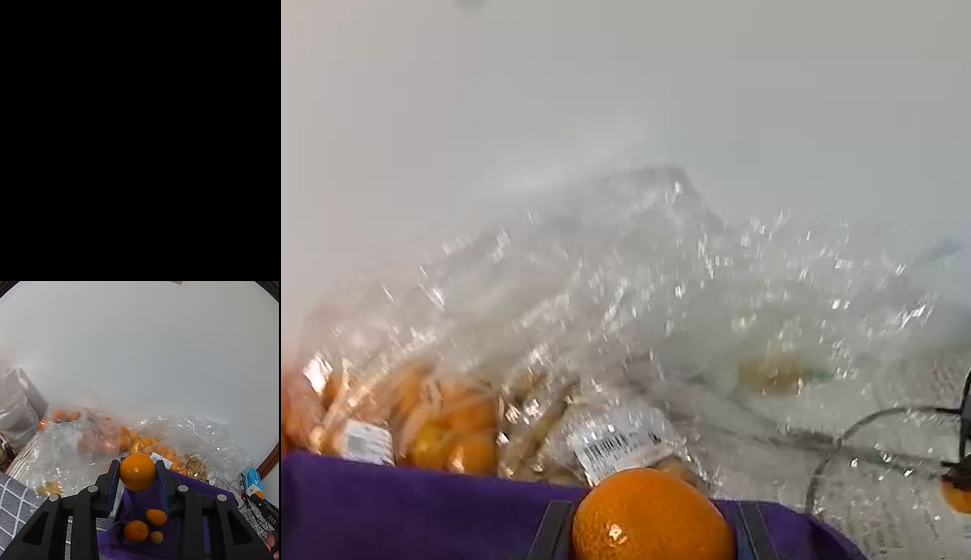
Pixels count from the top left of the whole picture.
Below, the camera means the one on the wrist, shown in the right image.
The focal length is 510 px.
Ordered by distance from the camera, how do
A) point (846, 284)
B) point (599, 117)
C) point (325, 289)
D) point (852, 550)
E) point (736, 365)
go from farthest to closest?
point (325, 289) → point (599, 117) → point (736, 365) → point (846, 284) → point (852, 550)

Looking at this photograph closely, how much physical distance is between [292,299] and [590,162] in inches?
11.45

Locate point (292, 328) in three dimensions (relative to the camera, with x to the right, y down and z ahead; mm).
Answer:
(-308, 28, 401)

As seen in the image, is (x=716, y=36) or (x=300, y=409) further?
(x=300, y=409)

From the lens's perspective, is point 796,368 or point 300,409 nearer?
point 796,368

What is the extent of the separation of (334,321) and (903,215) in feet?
1.352

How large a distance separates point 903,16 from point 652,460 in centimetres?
32.0

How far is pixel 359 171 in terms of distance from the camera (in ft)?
1.120

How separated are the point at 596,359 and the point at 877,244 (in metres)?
0.172

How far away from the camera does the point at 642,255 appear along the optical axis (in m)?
0.313

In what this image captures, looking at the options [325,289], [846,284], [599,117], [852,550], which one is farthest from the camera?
[325,289]

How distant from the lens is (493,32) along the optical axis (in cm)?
29.9

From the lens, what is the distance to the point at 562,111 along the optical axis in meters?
0.320

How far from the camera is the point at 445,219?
0.350 metres

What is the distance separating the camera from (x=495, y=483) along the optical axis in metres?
0.248

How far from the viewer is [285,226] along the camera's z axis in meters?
0.363

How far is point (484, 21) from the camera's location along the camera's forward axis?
0.296m

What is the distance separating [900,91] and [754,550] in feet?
1.035

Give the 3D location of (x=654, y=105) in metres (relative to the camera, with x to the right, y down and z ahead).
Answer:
(0.017, -0.112, 0.314)

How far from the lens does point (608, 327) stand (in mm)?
304

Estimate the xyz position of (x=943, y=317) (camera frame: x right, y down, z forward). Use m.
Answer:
(0.249, 0.019, 0.348)

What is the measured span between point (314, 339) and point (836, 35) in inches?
16.29

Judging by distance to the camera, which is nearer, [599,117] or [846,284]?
[846,284]
